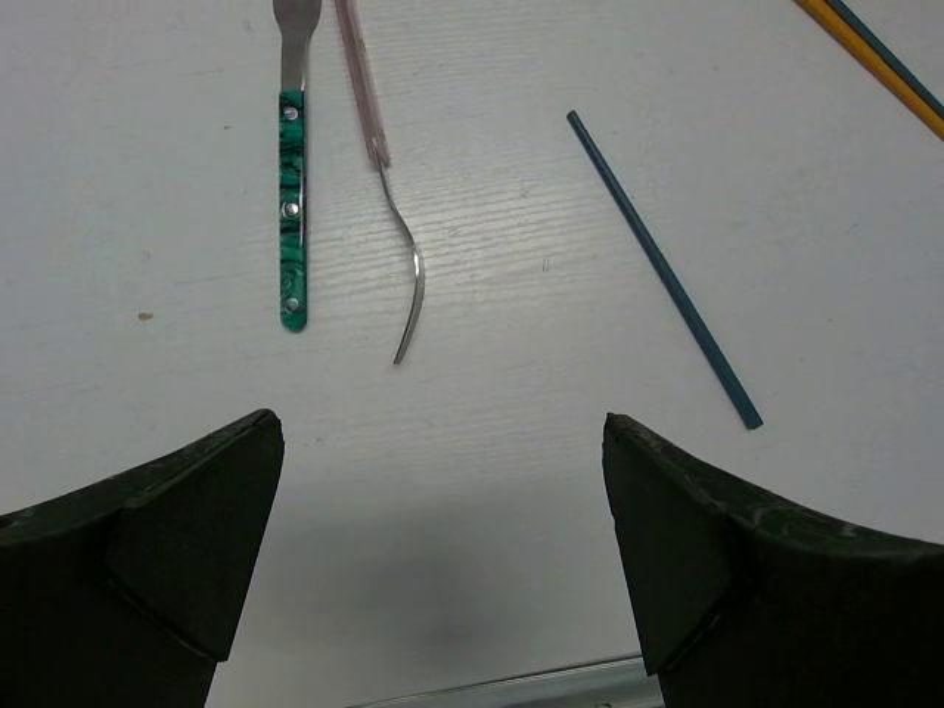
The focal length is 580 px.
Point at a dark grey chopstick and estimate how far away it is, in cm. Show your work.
Position in the image: (664, 273)
Edge pixels: (572, 110), (756, 428)
Size in pixels = √((756 − 572)² + (428 − 110)²) = 367 px
Actual size ≈ 18.8 cm
Distance = focal length × actual size / size in pixels = 580 × 18.8 / 367 = 29.7 cm
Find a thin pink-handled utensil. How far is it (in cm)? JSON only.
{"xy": [387, 192], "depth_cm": 28.8}
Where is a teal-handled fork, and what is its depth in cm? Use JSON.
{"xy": [294, 207], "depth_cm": 27.7}
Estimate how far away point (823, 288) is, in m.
0.301
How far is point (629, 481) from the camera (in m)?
0.125
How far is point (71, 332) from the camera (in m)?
0.279
